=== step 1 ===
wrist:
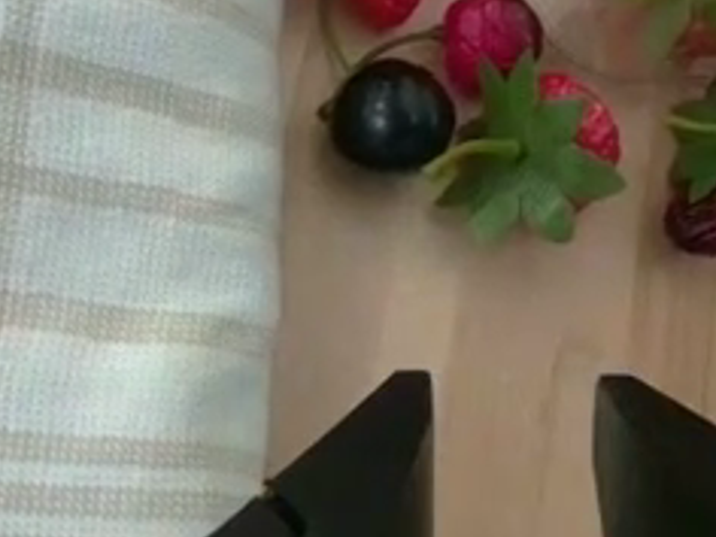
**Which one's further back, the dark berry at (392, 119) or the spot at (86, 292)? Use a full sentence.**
When the dark berry at (392, 119) and the spot at (86, 292) are compared by camera distance, the farther is the dark berry at (392, 119).

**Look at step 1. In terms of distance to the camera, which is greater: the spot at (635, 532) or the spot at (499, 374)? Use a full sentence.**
Of the pair the spot at (635, 532) and the spot at (499, 374), the one farther out is the spot at (499, 374).

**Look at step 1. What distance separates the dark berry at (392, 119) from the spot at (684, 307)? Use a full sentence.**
A straight line from the dark berry at (392, 119) to the spot at (684, 307) would be 3.6 inches long.

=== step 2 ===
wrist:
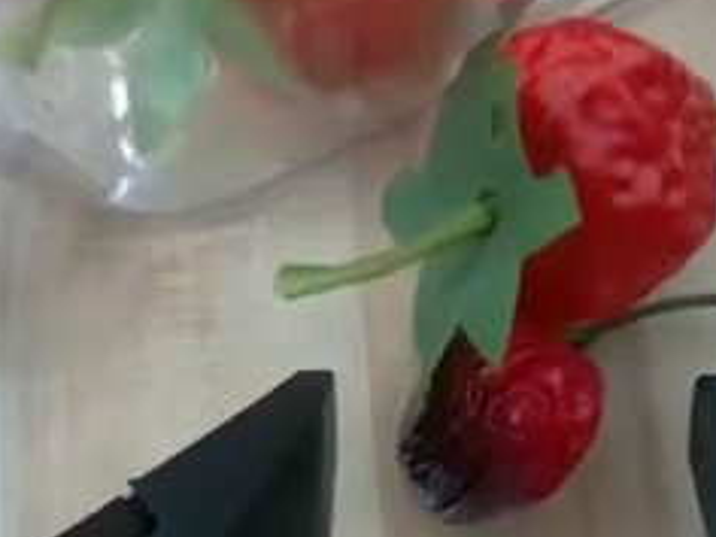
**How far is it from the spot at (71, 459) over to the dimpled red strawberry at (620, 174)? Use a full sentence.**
A straight line from the spot at (71, 459) to the dimpled red strawberry at (620, 174) would be 2.8 inches long.

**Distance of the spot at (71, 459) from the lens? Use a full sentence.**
In camera coordinates, the spot at (71, 459) has a depth of 4.7 inches.

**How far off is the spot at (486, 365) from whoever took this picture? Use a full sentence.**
Relative to the camera, the spot at (486, 365) sits at a depth of 3.8 inches.

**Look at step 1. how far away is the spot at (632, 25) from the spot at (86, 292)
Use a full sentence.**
The 3D distance between the spot at (86, 292) and the spot at (632, 25) comes to 5.8 inches.

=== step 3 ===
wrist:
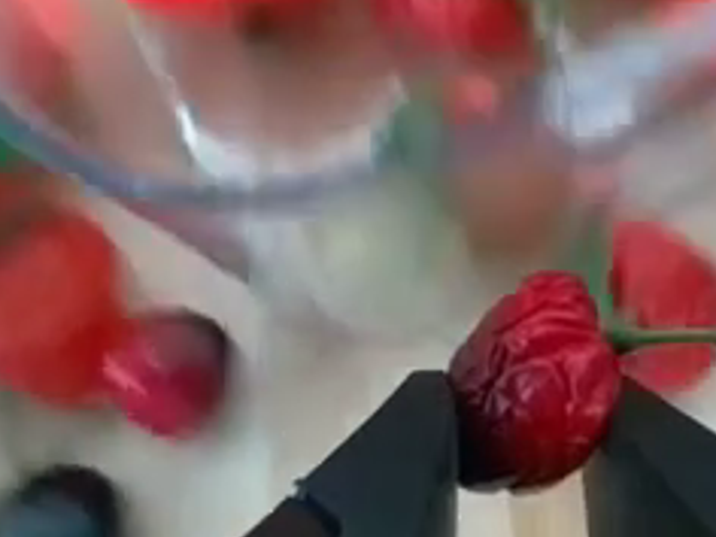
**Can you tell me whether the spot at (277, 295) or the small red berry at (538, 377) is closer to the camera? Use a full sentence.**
Measured from the camera, the closer of the spot at (277, 295) and the small red berry at (538, 377) is the small red berry at (538, 377).

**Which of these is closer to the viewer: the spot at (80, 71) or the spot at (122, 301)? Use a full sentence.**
The nearer to the camera, of the spot at (80, 71) and the spot at (122, 301), is the spot at (122, 301).

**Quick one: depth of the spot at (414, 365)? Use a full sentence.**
Judging by eye, the spot at (414, 365) is 7.4 inches from the camera.

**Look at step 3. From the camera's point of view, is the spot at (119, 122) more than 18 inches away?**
no

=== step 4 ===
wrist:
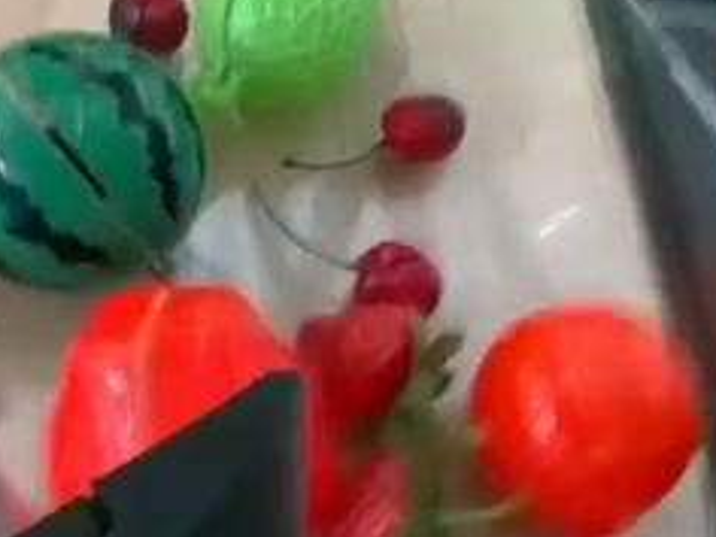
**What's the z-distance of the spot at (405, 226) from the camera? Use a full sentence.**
Seen from the camera, the spot at (405, 226) lies at a depth of 11.4 inches.

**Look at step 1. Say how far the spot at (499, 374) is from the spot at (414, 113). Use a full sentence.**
Between the spot at (499, 374) and the spot at (414, 113), the distance is 2.4 inches.

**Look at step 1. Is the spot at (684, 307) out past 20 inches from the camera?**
no

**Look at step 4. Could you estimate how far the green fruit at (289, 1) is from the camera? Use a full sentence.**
The distance between the camera and the green fruit at (289, 1) comes out to 10.4 inches.

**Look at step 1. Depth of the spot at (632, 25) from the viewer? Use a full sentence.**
Relative to the camera, the spot at (632, 25) sits at a depth of 9.3 inches.

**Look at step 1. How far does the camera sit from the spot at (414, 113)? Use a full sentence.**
The distance between the lens and the spot at (414, 113) is 7.8 inches.

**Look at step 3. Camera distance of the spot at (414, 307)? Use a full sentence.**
In camera coordinates, the spot at (414, 307) has a depth of 7.5 inches.

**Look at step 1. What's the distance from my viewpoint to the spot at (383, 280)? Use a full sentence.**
The spot at (383, 280) has a depth from the camera of 8.3 inches.

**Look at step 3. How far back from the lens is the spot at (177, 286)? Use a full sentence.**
The estimated depth of the spot at (177, 286) from the camera is 7.7 inches.

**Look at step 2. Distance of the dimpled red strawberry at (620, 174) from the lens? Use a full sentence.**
Relative to the camera, the dimpled red strawberry at (620, 174) sits at a depth of 3.6 inches.

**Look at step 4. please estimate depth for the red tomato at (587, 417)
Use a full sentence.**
The distance between the lens and the red tomato at (587, 417) is 8.6 inches.

